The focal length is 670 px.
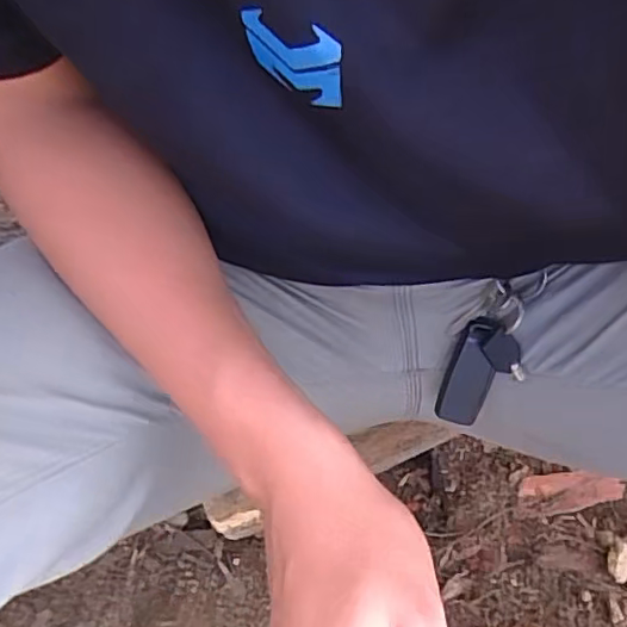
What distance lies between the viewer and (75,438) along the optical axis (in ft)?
1.134

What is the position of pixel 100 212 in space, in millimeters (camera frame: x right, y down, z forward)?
(-104, -49, 326)

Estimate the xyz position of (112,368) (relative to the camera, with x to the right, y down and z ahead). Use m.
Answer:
(-0.107, 0.030, 0.358)

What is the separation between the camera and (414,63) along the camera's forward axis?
0.731ft

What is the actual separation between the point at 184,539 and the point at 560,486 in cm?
39.4

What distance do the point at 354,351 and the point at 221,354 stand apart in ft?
0.480

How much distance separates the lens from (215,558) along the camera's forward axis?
67.6 cm

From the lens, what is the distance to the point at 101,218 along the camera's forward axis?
0.327 meters

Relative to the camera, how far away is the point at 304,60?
0.762 feet

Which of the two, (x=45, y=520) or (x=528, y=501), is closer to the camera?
(x=45, y=520)

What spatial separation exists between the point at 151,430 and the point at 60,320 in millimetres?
78

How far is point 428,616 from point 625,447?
229mm

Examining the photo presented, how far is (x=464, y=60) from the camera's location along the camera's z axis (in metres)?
0.216

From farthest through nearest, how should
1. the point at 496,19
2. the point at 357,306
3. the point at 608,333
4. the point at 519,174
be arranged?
the point at 357,306 > the point at 608,333 > the point at 519,174 > the point at 496,19

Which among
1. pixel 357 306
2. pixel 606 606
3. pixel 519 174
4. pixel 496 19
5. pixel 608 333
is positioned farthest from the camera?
pixel 606 606

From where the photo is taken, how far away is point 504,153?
234 millimetres

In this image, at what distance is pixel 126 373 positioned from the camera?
0.362 meters

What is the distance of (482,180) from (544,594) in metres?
0.532

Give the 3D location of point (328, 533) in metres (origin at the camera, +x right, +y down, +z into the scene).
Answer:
(0.006, 0.092, 0.281)

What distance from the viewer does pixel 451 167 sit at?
24.8cm

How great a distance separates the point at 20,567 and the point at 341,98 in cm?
27.8

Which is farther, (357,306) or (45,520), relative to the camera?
(357,306)

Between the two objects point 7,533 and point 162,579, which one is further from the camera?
point 162,579
